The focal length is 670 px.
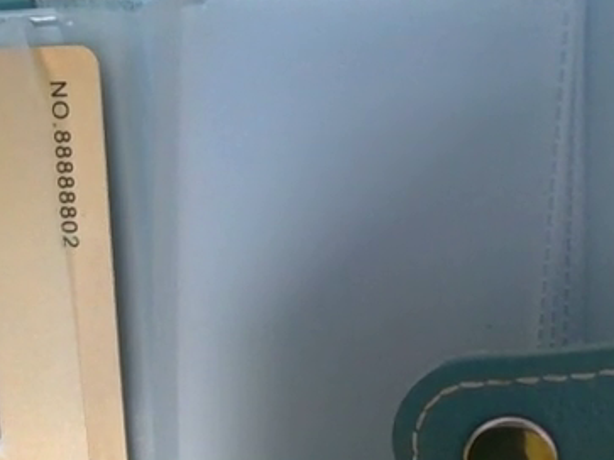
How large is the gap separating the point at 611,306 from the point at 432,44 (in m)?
0.040

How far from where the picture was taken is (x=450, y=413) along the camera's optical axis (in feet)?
0.218

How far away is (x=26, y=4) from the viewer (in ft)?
0.348

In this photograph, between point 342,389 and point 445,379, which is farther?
point 342,389

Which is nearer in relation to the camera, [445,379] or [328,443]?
[445,379]

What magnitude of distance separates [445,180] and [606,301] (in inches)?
1.01

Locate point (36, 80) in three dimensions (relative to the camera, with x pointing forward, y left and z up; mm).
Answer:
(104, 39, 22)

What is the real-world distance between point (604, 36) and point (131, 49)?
0.210 ft

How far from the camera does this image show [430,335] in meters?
0.088

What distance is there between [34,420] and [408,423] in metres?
0.069

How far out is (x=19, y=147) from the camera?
0.347ft

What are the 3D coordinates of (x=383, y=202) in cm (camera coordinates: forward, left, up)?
(8.9, -1.0, 0.4)

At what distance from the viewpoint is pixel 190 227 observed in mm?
98

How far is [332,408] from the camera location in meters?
0.094

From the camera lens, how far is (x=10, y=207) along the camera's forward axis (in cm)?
10.7

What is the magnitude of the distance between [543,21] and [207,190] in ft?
0.163

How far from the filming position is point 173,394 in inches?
4.07

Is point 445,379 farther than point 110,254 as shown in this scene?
No

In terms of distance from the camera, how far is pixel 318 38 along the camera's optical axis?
0.293ft

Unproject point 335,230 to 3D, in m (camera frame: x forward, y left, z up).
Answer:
(0.091, -0.004, 0.000)
